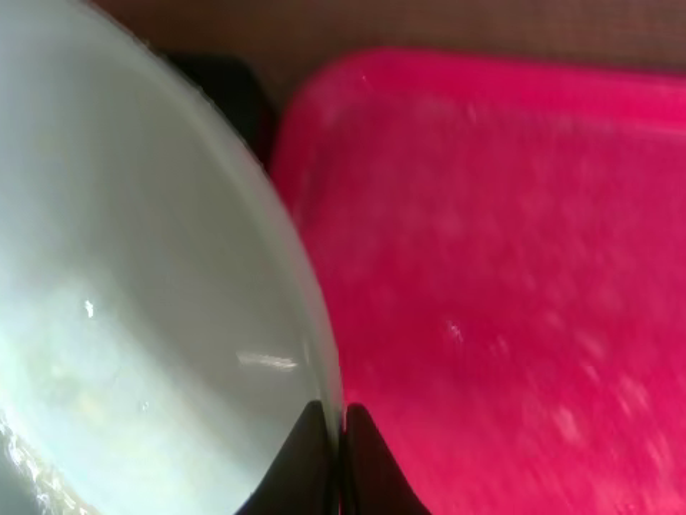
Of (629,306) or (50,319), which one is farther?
(629,306)

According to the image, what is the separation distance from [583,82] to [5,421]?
0.805 ft

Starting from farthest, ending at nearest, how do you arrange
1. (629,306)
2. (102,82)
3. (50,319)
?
(629,306) > (50,319) > (102,82)

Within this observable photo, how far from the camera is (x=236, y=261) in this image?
0.353ft

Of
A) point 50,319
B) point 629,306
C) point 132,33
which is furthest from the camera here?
point 132,33

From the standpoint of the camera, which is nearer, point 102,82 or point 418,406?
point 102,82

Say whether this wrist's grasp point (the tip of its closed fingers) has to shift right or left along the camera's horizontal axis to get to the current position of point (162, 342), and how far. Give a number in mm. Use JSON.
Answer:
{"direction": "left", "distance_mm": 44}

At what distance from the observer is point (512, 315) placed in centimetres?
20.6

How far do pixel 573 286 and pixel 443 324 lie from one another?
0.189 feet

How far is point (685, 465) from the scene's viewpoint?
7.17 inches

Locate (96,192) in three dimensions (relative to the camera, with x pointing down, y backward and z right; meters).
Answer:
(-0.016, -0.111, -0.060)

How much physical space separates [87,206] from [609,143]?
20.2 centimetres

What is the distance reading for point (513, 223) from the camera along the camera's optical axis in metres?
0.210

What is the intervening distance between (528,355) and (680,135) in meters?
0.111

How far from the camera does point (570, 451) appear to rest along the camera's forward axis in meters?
0.194

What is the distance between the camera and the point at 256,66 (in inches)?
10.16

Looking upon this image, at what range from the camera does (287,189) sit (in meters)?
0.238

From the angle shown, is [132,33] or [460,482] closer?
[460,482]

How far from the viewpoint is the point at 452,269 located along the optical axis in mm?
216

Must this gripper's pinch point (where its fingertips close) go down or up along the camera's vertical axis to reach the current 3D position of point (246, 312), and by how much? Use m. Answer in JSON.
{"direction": "up", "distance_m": 0.021}

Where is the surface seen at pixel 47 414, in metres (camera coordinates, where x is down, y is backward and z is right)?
(0.044, -0.128, -0.083)

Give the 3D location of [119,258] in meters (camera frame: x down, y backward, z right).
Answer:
(0.000, -0.115, -0.056)

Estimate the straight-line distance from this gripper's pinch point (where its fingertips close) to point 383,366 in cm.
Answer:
12.9

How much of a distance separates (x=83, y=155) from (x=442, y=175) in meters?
0.158

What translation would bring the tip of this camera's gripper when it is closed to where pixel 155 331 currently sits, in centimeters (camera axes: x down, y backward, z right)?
(-1.6, -2.2, -4.6)

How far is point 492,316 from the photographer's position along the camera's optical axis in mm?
208

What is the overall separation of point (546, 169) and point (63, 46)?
0.613 ft
